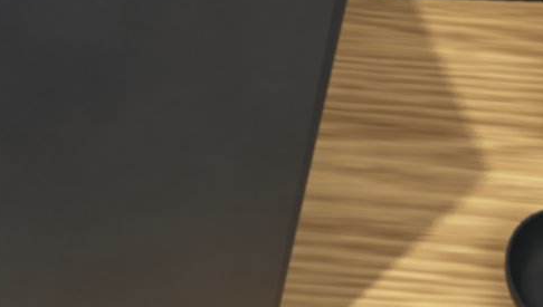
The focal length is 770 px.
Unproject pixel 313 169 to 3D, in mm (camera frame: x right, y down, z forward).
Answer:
(41, 15, 749)

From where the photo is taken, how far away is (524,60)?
2.785 feet

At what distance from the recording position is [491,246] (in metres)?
0.716

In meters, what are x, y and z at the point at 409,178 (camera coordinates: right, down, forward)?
(0.135, 0.024, 0.751)

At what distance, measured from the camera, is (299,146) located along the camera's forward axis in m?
0.321

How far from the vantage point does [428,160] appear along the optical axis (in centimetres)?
76.5

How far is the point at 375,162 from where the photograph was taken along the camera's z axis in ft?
2.489

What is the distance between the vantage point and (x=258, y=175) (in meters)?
0.333

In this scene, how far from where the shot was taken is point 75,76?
0.831 feet

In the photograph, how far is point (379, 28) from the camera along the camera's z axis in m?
0.859

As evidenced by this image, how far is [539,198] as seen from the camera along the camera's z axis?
0.750 m

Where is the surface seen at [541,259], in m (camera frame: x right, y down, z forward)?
(0.248, 0.098, 0.705)
